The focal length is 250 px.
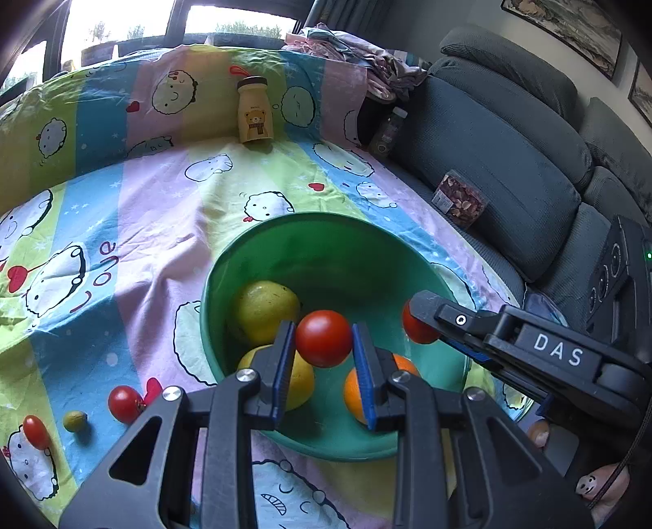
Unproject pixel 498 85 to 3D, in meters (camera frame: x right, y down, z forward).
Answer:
(0.554, -0.589, 0.500)

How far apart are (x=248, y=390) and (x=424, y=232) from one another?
0.42 metres

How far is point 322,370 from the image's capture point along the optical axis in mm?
206

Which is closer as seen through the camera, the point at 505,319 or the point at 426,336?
the point at 505,319

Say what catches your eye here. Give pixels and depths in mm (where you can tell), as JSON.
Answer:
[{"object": "small red tomato", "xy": [124, 403]}, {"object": "bear label", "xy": [254, 112], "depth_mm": 388}, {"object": "olive-green fruit", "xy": [74, 420]}, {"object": "green bowl", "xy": [261, 261], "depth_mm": 219}, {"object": "grey fabric sofa", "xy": [509, 163], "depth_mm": 482}, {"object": "oblong cherry tomato", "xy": [36, 431]}]

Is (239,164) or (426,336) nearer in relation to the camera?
(426,336)

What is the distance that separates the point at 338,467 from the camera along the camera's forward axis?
0.15m

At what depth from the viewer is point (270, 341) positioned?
0.18 meters

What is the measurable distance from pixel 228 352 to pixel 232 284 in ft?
0.17

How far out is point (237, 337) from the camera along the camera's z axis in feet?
0.57

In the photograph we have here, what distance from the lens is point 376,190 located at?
476 millimetres

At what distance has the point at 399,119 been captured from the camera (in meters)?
0.57

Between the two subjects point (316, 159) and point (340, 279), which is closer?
point (340, 279)

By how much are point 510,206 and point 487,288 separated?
26.7 cm

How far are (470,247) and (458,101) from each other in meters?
0.47

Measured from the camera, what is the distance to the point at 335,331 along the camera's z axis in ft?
0.35

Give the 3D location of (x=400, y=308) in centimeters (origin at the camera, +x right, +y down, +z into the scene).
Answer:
(7.6, 4.3, 24.9)

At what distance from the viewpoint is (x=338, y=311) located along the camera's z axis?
0.25 meters
